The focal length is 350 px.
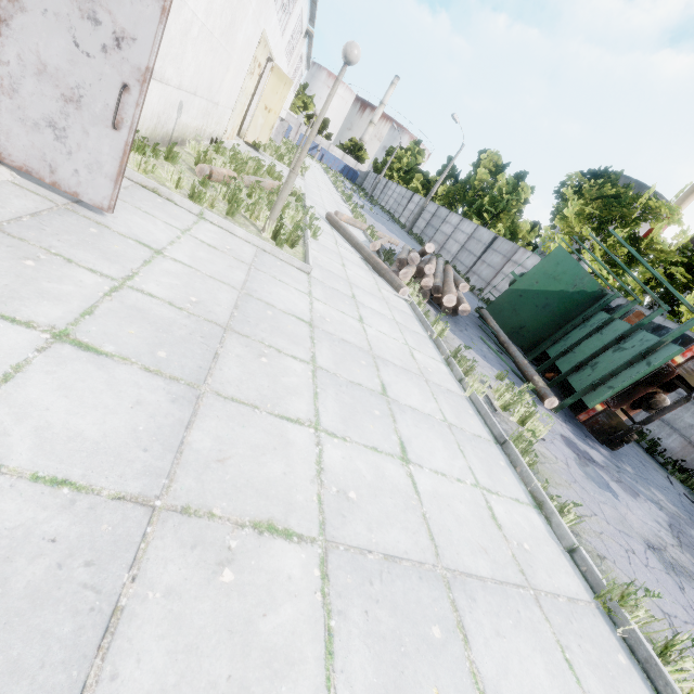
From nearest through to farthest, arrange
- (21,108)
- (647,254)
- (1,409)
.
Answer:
1. (1,409)
2. (21,108)
3. (647,254)

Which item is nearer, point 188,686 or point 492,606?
point 188,686

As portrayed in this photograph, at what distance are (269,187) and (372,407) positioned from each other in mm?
9221

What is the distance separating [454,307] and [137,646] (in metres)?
10.9

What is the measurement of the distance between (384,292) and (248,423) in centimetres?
654

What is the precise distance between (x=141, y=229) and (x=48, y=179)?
928 millimetres

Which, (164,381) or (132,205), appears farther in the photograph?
(132,205)

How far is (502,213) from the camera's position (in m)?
28.9

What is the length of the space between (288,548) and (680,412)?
47.7 feet

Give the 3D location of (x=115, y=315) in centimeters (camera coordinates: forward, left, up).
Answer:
(282, 188, 26)

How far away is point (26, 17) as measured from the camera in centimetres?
304

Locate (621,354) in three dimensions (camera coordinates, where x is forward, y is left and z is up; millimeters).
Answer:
(8203, -6498, -167)

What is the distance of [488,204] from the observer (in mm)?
28594

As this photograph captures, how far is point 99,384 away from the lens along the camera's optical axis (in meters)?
2.23

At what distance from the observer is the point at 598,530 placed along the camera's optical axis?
177 inches

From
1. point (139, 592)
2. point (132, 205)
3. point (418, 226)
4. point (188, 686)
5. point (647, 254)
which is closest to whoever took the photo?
point (188, 686)

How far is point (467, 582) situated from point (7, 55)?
19.6 ft

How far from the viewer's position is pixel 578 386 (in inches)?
335

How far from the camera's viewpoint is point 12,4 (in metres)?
2.99

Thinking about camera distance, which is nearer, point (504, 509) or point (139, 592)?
point (139, 592)

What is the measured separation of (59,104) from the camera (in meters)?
3.37

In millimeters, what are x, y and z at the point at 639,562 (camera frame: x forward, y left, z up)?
(4422, -3724, -2743)

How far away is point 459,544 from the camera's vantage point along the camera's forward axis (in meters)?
2.87
